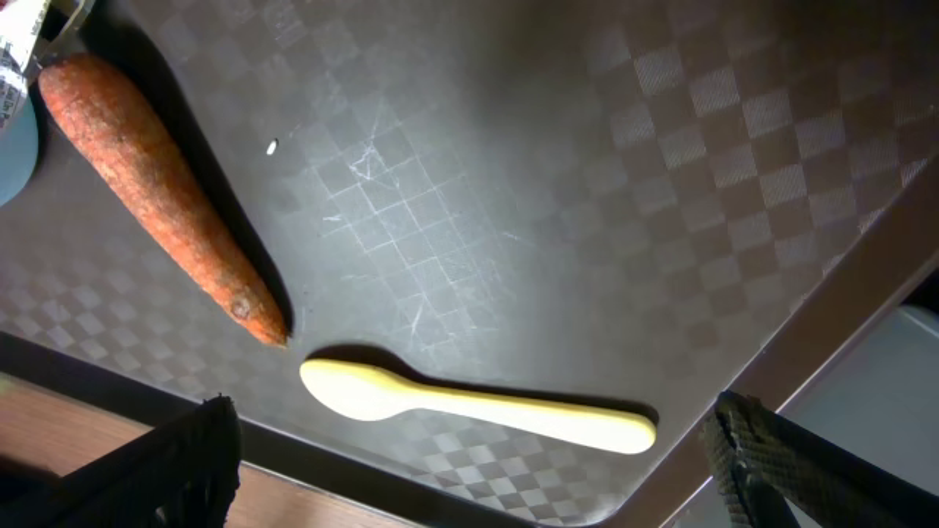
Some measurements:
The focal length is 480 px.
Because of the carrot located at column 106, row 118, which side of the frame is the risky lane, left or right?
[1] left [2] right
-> [1] left
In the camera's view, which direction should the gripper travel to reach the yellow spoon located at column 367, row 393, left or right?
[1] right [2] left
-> [2] left
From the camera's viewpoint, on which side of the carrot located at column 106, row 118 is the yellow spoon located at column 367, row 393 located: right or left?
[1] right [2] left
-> [1] right
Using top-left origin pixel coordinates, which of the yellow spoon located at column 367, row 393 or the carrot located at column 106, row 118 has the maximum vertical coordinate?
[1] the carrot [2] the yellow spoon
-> [2] the yellow spoon
